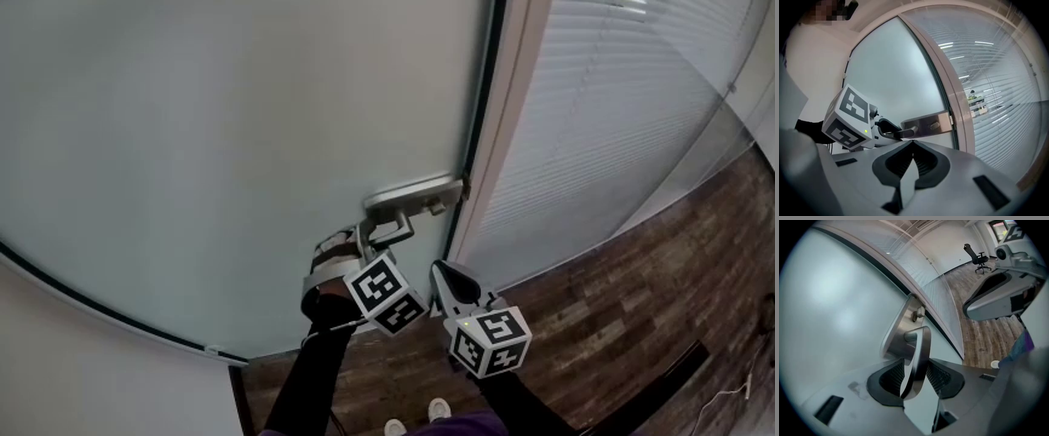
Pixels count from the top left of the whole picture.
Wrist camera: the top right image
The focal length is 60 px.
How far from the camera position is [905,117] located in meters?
0.24

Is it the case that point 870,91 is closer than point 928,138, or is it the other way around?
point 928,138

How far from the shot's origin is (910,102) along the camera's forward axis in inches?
9.45

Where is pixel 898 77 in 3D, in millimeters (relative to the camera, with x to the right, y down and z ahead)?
(-67, -132, 260)

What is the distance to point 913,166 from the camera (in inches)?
9.09

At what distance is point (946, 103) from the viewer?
201mm

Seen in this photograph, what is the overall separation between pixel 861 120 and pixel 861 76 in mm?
452

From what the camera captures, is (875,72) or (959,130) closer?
(959,130)

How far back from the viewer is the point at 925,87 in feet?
0.75

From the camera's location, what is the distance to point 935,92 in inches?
8.51

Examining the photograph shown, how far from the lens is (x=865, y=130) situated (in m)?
0.07

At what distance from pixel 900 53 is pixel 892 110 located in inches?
11.69

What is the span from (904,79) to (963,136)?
30.1 centimetres

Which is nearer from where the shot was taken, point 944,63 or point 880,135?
point 880,135

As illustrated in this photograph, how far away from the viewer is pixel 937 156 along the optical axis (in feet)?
0.21

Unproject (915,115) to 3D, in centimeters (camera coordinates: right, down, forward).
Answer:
(0.4, 3.0, 23.1)

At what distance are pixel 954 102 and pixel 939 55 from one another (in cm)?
18.7
